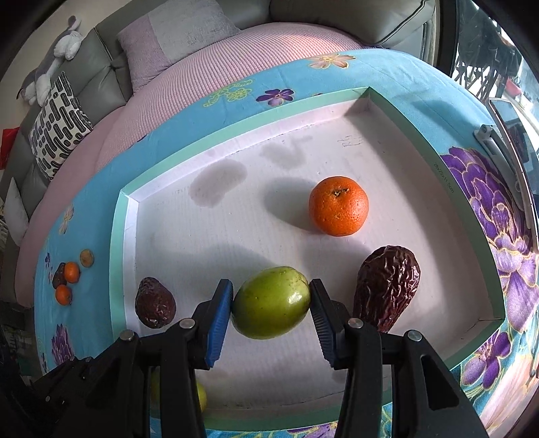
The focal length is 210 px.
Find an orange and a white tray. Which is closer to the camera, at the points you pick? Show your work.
Orange: pixel (337, 201), depth ≈ 11.4 cm
White tray: pixel (225, 210), depth ≈ 17.2 cm
Compare the depths: 11.4 < 17.2
Closer to the camera: orange
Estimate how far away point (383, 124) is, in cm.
15.9
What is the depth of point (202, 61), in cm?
36.2
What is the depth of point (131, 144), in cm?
33.4
